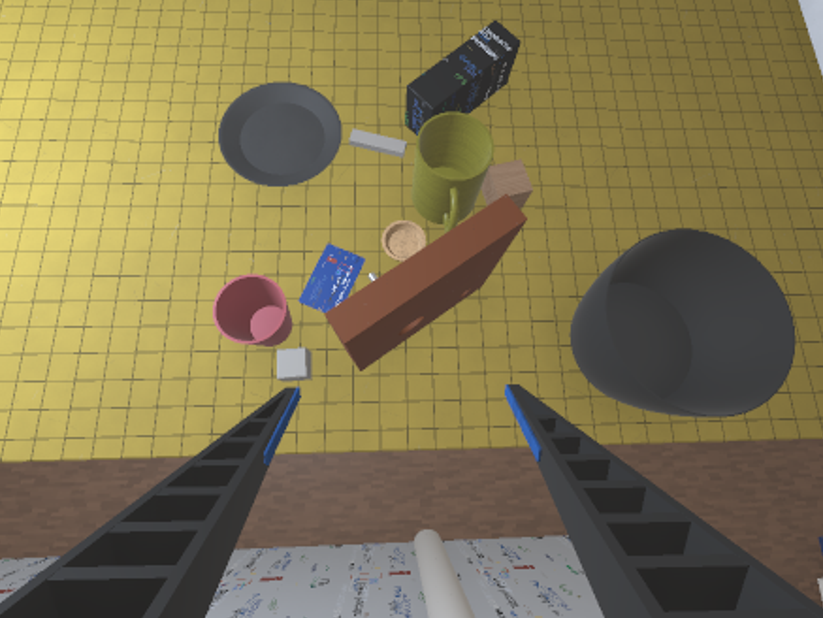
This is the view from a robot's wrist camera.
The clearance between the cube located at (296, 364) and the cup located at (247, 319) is 9 millimeters.
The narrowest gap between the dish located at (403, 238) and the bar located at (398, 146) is 101 millimeters.
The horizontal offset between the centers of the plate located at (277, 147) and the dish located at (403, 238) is 226 millimeters.
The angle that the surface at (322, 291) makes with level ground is 0 degrees.
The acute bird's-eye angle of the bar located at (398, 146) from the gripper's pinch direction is 14 degrees.
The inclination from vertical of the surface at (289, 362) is 90 degrees.
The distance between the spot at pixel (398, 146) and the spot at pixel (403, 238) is 134 millimeters.
